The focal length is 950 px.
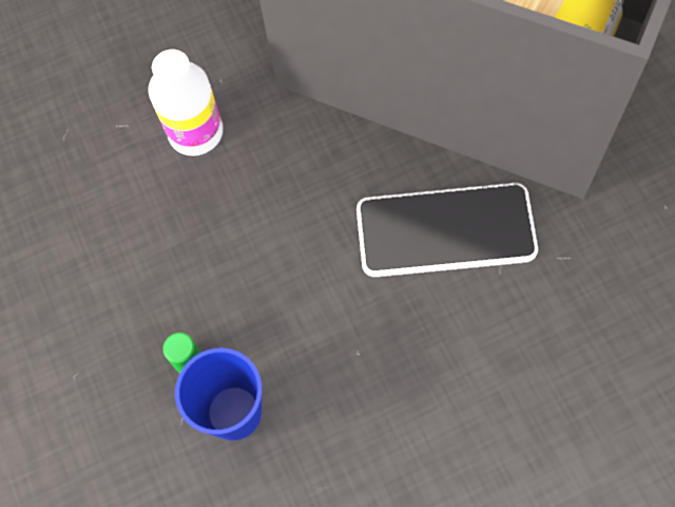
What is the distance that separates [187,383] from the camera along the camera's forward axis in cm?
72.2

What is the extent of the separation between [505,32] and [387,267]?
0.23 meters

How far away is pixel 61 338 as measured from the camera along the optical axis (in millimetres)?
810

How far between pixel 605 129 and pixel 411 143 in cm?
19.5

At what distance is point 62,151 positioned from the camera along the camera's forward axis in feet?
2.88

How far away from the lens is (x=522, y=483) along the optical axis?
2.455 feet

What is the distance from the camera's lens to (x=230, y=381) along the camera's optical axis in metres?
0.77

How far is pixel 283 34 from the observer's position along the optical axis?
80.2 centimetres

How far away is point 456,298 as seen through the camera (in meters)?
0.81

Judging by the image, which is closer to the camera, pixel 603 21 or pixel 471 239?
pixel 603 21

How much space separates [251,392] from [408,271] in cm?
16.8

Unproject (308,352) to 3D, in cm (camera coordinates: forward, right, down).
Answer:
(79.6, -2.4, 8.3)

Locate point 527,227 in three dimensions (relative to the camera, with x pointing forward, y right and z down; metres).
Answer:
(0.818, 0.164, -0.022)

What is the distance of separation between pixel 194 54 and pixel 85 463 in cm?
39.4

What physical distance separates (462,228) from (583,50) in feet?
0.71

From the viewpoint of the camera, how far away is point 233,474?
2.497ft

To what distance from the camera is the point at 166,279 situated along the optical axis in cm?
82.6

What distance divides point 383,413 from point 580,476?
6.38 inches

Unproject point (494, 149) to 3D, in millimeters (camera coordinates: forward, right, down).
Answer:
(824, 136, -90)
